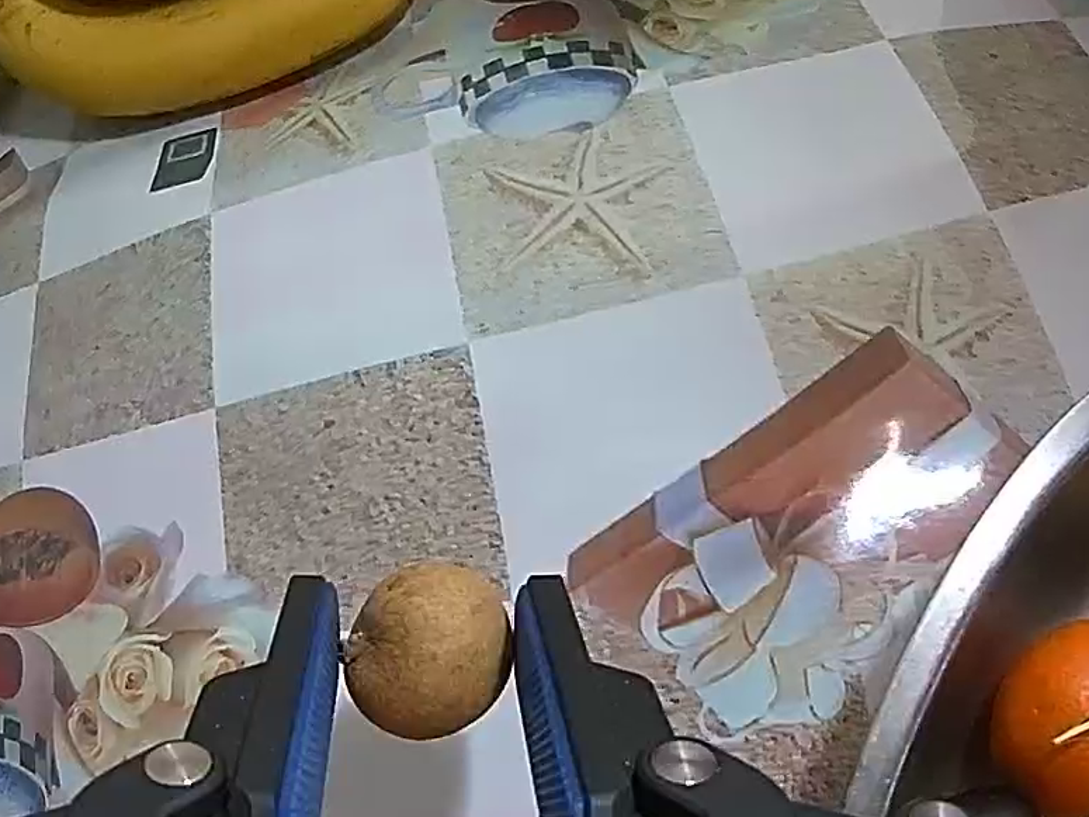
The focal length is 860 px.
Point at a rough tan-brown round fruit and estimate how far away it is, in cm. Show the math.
Location: (432, 641)
Opposite edges: (390, 731), (470, 570)
Size in pixels = √((470 − 390)² + (731 − 570)²) = 180 px
Real size ≈ 2.6 cm
Depth = focal length × real size / size in pixels = 860 × 2.6 / 180 = 12.4 cm
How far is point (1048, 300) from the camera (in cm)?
16.0
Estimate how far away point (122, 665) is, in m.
0.195
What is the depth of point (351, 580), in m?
0.188
